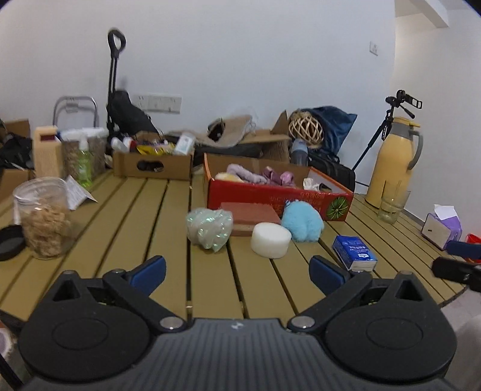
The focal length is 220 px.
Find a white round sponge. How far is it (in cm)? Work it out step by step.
Location: (271, 240)
Edge pixels: (251, 235), (289, 245)
Size in the image = sqrt((289 - 251)^2 + (245 - 235)^2) = 39 px
True size ≈ 5.8 cm
Depth = focal length * true size / size in the image = 220 * 5.8 / 39 = 32.7 cm
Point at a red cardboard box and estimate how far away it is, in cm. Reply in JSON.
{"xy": [280, 201], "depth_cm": 43.6}
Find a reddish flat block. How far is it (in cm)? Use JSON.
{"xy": [248, 214], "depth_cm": 38.1}
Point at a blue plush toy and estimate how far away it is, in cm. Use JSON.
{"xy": [302, 221], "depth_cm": 40.0}
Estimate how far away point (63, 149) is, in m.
0.421
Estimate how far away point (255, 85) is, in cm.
107.9
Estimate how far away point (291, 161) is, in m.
0.859
